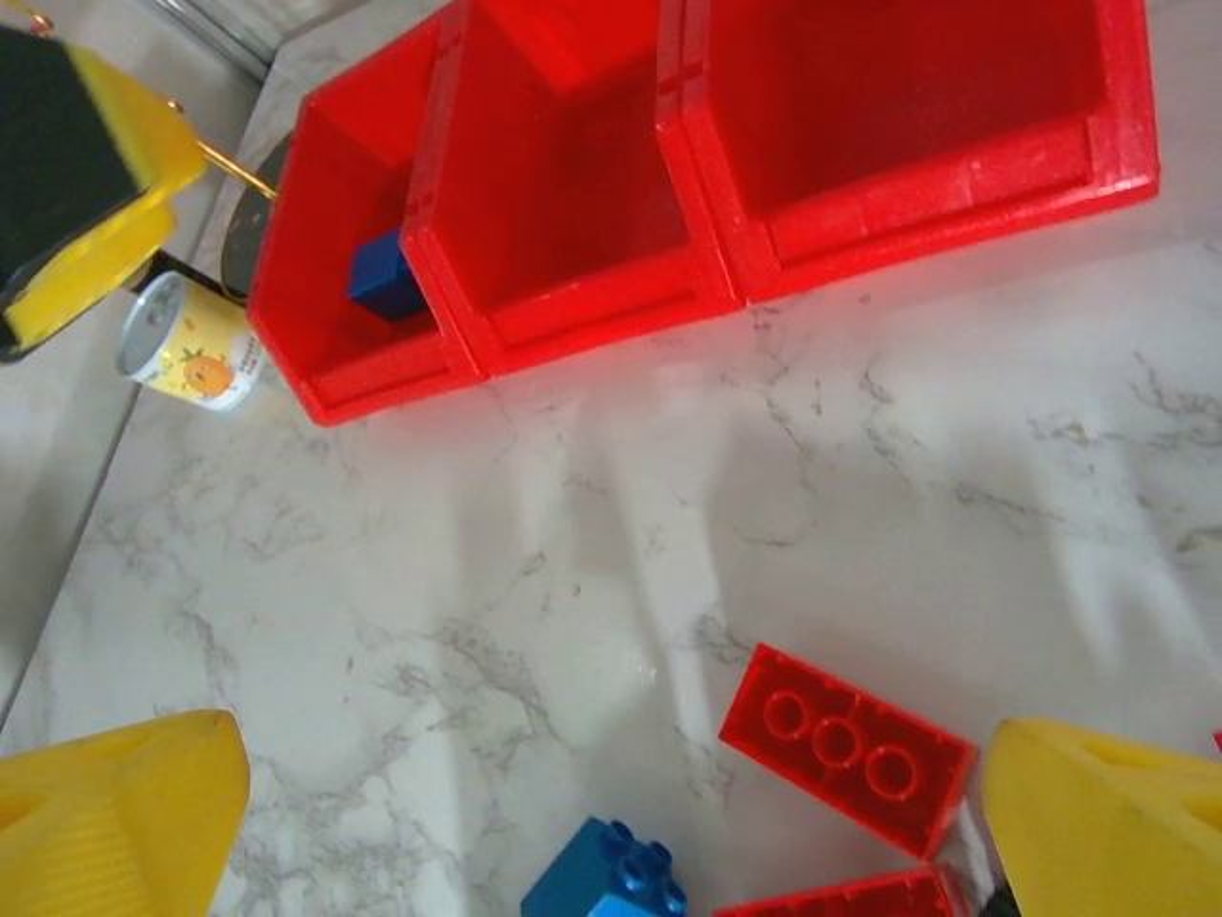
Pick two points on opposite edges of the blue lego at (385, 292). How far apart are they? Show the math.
Actual span: about 4.2 cm
Edge pixels: (365, 246), (397, 319)
Span in the image = sqrt((397 - 365)^2 + (319 - 246)^2) = 80 px
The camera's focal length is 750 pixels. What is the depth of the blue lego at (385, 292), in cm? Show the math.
Distance = focal length * actual span / span in the image = 750 * 4.2 / 80 = 39.4 cm
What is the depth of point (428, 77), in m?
0.38
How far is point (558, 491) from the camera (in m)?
0.32
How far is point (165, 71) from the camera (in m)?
0.68
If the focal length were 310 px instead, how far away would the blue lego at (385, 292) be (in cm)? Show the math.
Distance = focal length * actual span / span in the image = 310 * 4.2 / 80 = 16.3 cm
